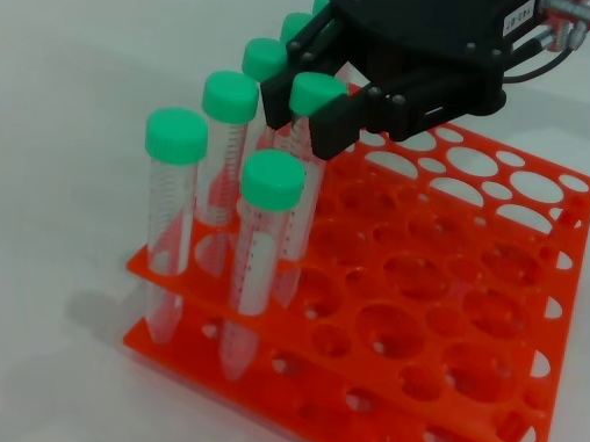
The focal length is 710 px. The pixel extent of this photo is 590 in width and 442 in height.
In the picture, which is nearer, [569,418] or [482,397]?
[482,397]

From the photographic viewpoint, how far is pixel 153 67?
1.603ft

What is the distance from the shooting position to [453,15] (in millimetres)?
270

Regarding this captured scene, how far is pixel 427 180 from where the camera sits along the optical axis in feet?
1.203

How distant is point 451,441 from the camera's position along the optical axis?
29.6 centimetres

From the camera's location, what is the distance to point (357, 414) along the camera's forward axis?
295 mm

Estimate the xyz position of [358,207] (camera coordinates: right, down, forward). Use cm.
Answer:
(3.0, -0.7, 33.9)

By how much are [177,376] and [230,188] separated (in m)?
0.084

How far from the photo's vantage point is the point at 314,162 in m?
0.272

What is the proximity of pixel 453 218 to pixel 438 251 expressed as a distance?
2.8 cm

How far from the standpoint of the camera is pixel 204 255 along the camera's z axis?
11.51 inches

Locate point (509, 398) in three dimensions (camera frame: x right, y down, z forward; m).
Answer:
(0.078, 0.065, 0.258)

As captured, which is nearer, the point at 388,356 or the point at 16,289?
the point at 388,356

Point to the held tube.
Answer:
(300, 208)

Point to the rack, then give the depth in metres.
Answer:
(494, 334), 0.296 metres

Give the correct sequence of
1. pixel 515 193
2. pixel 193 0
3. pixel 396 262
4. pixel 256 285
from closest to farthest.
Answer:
pixel 256 285 → pixel 396 262 → pixel 515 193 → pixel 193 0

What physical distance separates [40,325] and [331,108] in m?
0.159

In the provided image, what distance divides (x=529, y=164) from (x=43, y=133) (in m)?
0.274

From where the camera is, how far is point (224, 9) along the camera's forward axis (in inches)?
23.02
